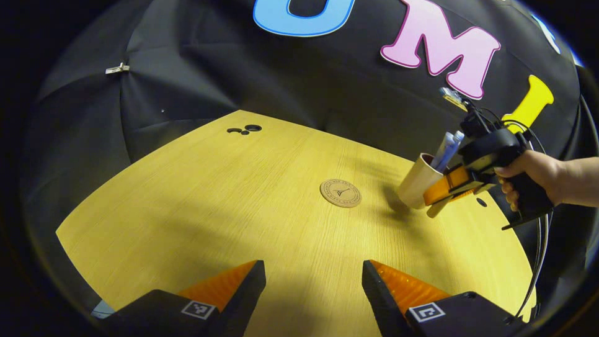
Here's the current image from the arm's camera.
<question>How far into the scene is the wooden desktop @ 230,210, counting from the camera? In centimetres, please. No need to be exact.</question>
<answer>Close to 31 centimetres.</answer>
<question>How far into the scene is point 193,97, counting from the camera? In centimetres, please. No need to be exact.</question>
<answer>Close to 58 centimetres.</answer>
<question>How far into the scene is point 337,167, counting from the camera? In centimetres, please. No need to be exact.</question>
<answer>Close to 49 centimetres.</answer>
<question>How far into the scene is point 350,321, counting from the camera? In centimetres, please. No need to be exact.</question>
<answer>Close to 17 centimetres.</answer>
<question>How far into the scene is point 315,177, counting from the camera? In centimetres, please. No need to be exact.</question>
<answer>Close to 44 centimetres.</answer>
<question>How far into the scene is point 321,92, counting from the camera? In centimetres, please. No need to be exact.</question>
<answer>Close to 57 centimetres.</answer>
